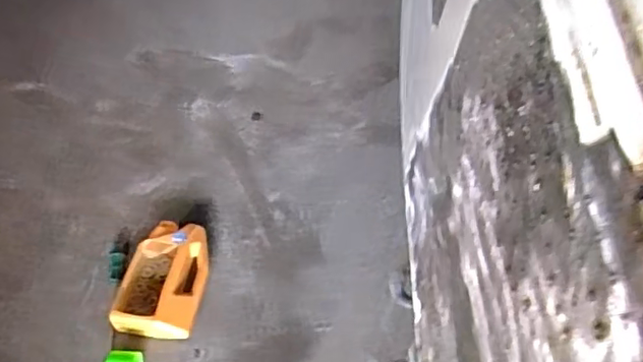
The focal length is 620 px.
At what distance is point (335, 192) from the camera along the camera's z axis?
1455 mm

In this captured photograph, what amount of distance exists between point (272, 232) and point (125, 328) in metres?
0.372

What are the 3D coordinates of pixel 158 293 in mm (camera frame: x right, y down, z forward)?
(-338, 233, 1275)

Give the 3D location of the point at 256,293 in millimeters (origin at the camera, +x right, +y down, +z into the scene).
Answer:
(-137, 239, 1307)

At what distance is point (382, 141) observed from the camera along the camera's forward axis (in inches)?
61.56

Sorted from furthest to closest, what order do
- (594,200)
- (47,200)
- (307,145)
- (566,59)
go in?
(307,145) > (47,200) > (566,59) > (594,200)

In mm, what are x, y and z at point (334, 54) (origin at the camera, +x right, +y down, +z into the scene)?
(35, -350, 1701)

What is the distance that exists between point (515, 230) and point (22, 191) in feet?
4.876

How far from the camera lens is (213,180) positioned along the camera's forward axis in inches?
58.56

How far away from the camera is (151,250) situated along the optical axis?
1331mm

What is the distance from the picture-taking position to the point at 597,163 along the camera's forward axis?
14.9 cm

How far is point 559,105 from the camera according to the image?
0.171 m

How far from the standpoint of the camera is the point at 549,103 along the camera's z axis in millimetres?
176

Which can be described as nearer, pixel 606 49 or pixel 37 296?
pixel 606 49

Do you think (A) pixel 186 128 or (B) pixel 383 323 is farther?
(A) pixel 186 128

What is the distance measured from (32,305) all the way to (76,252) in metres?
0.139

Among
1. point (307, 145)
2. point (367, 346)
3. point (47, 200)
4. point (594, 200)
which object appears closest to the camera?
point (594, 200)

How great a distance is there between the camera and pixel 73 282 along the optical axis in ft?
4.331

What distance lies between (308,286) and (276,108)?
527mm

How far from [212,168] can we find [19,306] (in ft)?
1.709

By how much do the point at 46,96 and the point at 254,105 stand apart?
1.856 feet

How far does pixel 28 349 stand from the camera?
1.232 metres
